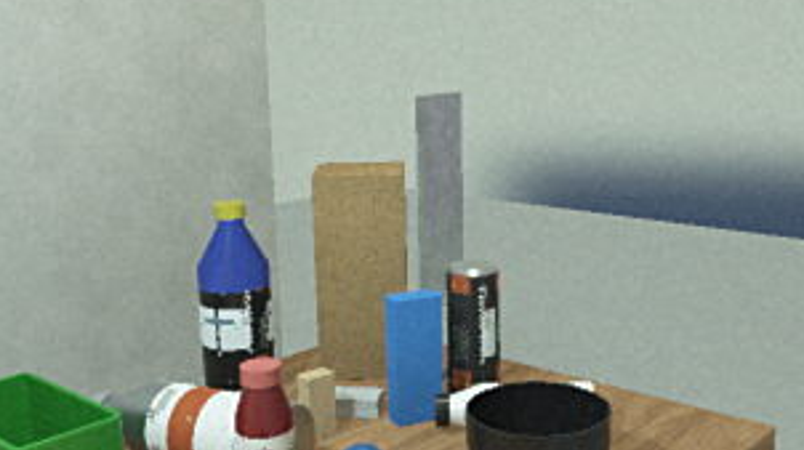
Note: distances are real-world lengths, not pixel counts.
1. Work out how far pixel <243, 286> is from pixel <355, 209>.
~6 in
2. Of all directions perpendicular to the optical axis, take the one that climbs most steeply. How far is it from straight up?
~12 degrees
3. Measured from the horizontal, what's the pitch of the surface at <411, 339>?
~90 degrees
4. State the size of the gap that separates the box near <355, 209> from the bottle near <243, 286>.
~2 in
